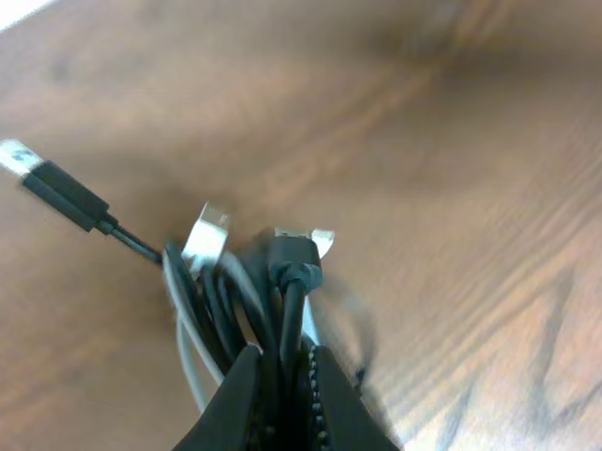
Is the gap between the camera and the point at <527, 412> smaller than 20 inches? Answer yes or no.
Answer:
Yes
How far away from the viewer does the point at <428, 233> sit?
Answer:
Somewhere near 12.3 inches.
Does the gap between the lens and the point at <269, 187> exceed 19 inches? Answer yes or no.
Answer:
No
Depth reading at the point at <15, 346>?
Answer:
I'd say 11.0 inches.
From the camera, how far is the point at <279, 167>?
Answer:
Looks like 13.2 inches.
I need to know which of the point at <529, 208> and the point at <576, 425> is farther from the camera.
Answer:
The more distant is the point at <529, 208>.
